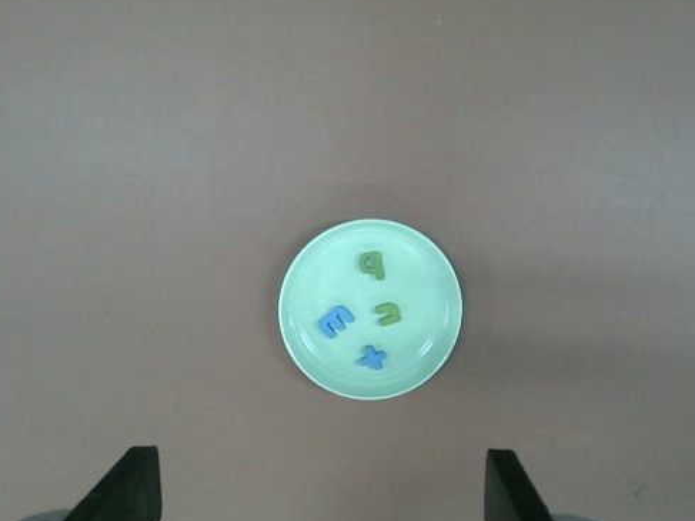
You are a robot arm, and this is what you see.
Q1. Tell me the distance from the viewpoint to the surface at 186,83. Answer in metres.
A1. 0.597 metres.

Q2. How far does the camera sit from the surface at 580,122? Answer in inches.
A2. 24.2 inches.

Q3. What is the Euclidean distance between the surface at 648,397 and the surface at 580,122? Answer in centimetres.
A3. 33.6 centimetres.

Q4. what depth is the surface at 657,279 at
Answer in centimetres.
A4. 63.4 centimetres.

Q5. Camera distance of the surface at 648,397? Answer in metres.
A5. 0.648 metres.

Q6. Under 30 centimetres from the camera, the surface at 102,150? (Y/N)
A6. N.

